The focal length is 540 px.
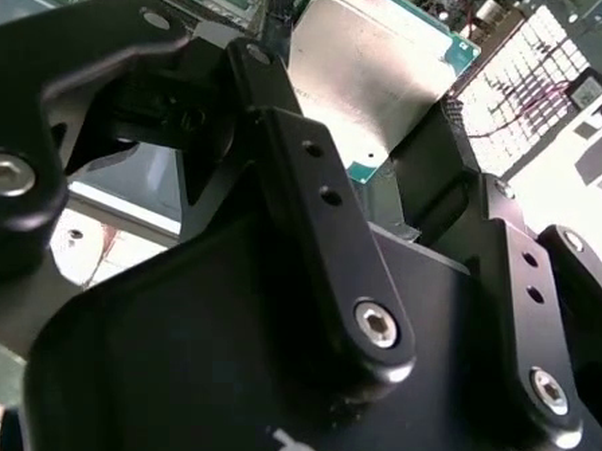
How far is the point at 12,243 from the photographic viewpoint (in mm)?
63

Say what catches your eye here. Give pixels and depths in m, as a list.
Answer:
- cpu (374, 69): 0.148 m

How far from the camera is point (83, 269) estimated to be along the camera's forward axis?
1.711 feet

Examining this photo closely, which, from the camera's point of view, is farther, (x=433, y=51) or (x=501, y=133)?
(x=501, y=133)

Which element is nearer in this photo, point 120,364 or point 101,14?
point 120,364

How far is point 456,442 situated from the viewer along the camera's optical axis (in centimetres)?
7.3

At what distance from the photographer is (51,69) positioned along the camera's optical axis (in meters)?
0.082

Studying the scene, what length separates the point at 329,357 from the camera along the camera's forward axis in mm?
66

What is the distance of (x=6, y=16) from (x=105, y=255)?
25.3 centimetres

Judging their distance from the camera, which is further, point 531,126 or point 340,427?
point 531,126

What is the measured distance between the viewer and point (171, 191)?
0.284 m

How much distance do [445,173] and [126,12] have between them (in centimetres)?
8.7

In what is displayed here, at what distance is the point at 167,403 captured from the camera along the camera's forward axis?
0.059m

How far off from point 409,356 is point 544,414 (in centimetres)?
2.2

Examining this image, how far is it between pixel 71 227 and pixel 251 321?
1.483 feet

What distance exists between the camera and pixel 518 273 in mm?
96

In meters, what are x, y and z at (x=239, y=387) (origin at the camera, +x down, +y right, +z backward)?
(0.019, -0.007, -0.064)

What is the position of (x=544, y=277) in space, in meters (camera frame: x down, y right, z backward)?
(0.010, 0.046, -0.101)
